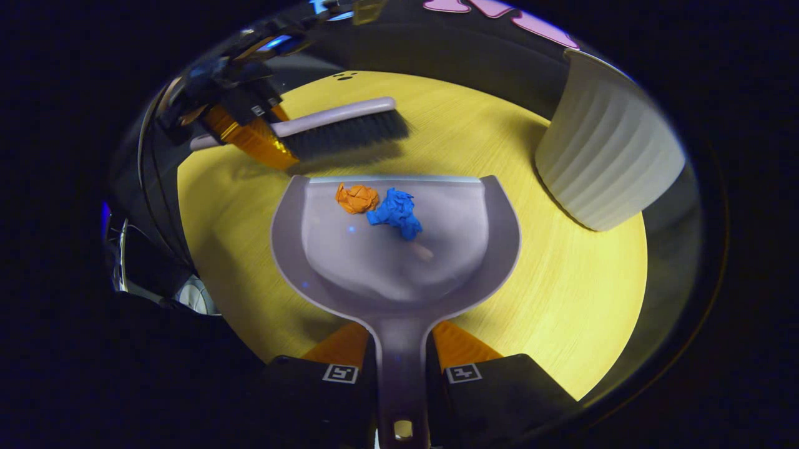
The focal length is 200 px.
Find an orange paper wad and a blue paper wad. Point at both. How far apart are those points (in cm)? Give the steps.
Orange paper wad: at (356, 197), depth ~ 17.6 cm
Blue paper wad: at (393, 212), depth ~ 17.4 cm
Gap in the image plane ~ 3.7 cm
Depth gap = 17.6 - 17.4 = 0.2 cm
Straight-line distance = sqrt(gap in the image plane**2 + depth gap**2) = sqrt(3.7**2 + 0.2**2) = 3.7 cm
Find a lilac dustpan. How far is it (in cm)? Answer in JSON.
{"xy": [399, 268], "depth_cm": 16.5}
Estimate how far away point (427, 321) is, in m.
0.11
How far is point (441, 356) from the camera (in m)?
0.08
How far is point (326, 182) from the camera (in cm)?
18.4
